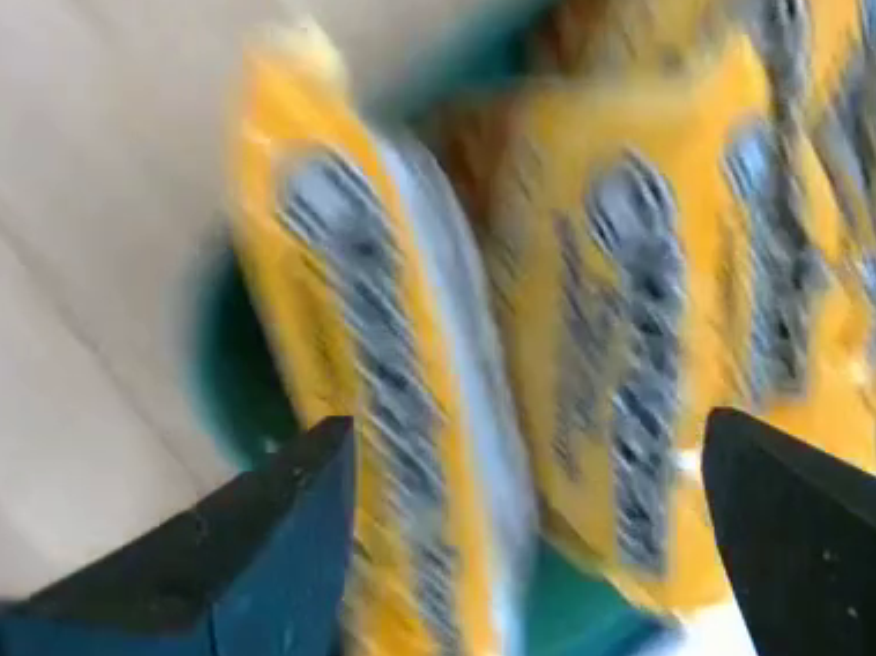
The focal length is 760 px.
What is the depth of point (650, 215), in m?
0.14
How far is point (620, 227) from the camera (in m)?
0.15
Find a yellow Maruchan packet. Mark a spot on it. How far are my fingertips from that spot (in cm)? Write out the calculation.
Where the fingertips would meet: pixel (527, 462), depth ~ 10.9 cm
Yellow Maruchan packet: pixel (618, 229), depth ~ 14.9 cm
Forward = object depth - fingertip depth = 14.9 - 10.9 = 4.0 cm
Right of the fingertips ~ 2.2 cm
Down from the fingertips ~ -3.9 cm
Total distance = sqrt(forward**2 + right**2 + down**2) = sqrt(4.0**2 + 2.2**2 + (-3.9)**2) = 6.0 cm
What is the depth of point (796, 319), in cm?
16.7
